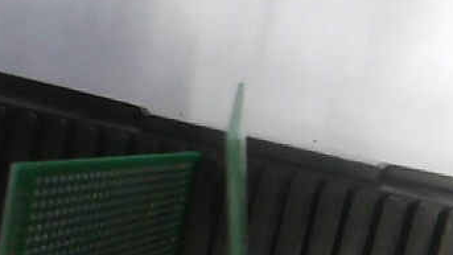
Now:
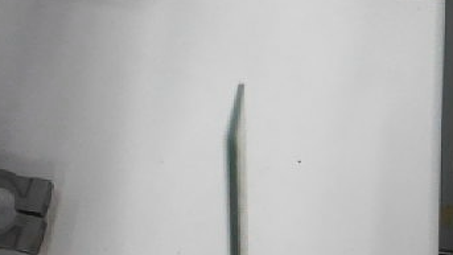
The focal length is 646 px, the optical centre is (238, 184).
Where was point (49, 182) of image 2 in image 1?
out of view
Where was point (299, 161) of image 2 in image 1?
out of view
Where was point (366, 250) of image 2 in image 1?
out of view
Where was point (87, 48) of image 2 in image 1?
out of view
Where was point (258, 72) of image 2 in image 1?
out of view
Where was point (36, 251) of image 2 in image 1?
out of view
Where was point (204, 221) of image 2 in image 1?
out of view
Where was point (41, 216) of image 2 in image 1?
out of view
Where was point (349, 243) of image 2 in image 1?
out of view
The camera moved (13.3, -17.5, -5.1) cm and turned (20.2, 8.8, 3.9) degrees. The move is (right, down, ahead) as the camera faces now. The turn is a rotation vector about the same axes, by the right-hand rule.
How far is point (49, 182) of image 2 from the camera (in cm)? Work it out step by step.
Match in image 1: out of view, so can't triangulate
Depth by eye ≈ 33.6 cm
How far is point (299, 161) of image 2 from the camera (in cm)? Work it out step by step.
Match in image 1: out of view, so can't triangulate
Depth by eye ≈ 36.9 cm
